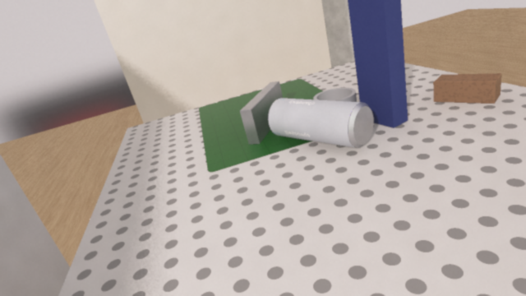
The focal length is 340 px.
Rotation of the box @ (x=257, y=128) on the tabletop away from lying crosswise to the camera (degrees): 70
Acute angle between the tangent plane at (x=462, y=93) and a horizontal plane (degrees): 90
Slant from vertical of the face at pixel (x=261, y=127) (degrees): 0
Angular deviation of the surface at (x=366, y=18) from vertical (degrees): 0
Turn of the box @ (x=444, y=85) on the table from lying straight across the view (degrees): 42
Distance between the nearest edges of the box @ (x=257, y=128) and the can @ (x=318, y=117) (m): 0.016
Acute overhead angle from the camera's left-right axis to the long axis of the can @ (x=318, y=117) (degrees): 44
